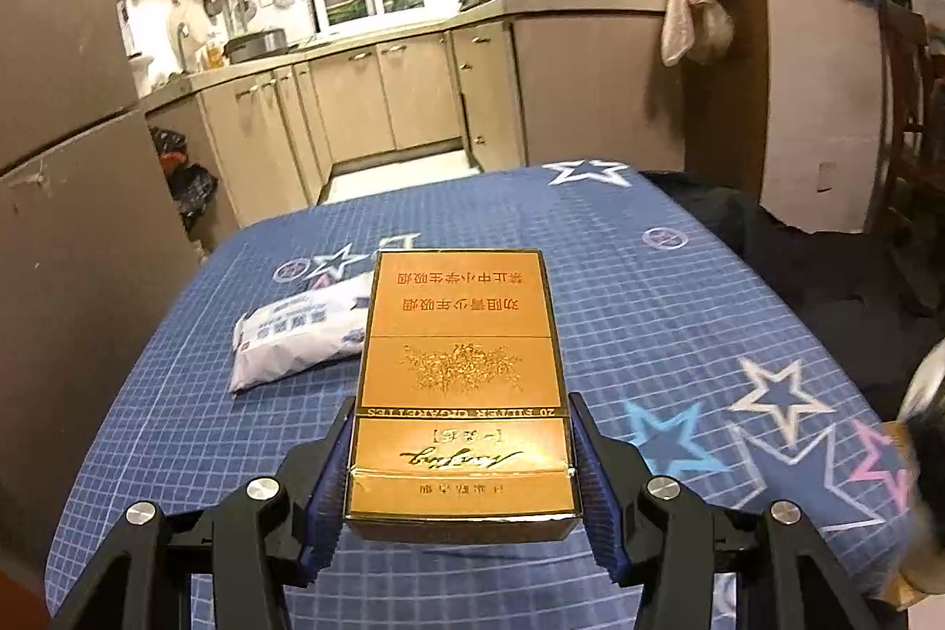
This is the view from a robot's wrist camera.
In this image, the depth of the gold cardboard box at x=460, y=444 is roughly 10 centimeters.
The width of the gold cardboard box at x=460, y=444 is 5 centimeters.
